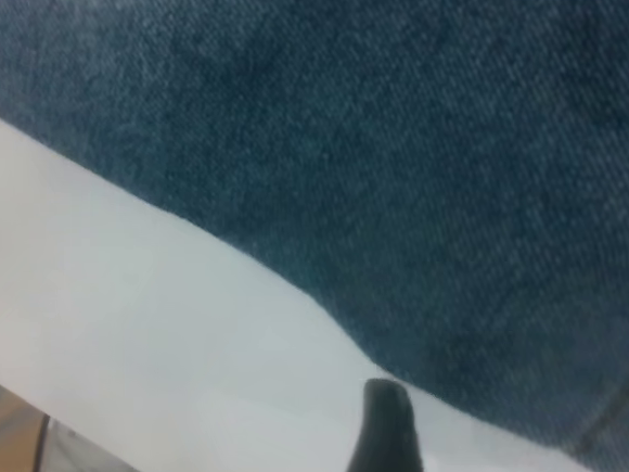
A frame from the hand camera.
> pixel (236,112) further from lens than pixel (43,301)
no
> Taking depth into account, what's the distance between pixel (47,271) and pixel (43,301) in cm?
0.9
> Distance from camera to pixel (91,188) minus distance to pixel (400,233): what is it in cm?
4.3
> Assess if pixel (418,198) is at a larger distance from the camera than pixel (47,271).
no
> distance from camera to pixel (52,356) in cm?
19.4
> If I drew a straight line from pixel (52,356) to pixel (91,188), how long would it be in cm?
5.6
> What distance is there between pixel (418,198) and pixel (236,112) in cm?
4.0
